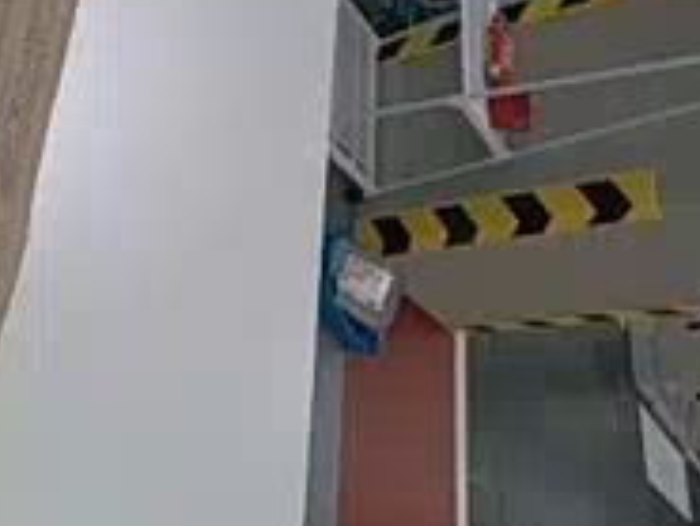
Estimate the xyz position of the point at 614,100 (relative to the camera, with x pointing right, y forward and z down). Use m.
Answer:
(0.662, 2.220, -0.421)

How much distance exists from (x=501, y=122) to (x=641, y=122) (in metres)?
0.316

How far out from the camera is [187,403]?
0.359 meters

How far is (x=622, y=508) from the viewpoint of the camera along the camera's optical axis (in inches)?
209.53

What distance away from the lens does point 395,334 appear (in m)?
2.659

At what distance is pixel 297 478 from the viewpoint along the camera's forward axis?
0.428m

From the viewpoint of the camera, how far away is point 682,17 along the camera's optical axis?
222.6cm

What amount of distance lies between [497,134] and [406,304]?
79.5 cm

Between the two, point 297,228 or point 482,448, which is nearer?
point 297,228

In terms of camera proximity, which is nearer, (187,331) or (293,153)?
(187,331)

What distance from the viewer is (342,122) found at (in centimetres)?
229.8

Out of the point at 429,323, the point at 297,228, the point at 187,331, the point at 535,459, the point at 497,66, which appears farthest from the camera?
the point at 535,459

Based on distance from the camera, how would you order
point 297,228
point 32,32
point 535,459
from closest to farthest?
point 32,32 → point 297,228 → point 535,459

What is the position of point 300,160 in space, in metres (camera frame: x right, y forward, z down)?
(-0.030, 0.482, -0.060)

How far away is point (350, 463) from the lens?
227.1cm

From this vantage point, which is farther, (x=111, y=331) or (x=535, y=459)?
(x=535, y=459)

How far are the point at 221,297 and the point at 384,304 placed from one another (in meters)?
1.825

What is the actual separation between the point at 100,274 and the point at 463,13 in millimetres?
1913

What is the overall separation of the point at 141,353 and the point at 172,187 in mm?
82

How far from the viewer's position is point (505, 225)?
89.35 inches

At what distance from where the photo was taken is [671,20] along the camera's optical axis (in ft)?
7.342

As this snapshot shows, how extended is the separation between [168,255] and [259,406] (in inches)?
3.70

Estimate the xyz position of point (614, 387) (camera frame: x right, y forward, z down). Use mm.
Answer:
(1670, 5738, 798)
